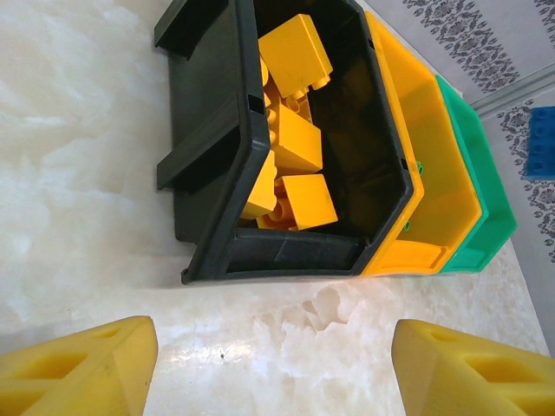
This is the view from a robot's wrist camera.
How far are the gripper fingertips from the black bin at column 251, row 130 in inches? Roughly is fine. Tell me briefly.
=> 3 inches, roughly.
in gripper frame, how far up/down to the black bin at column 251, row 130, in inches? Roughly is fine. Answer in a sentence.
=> It's 2 inches up in the gripper's frame.
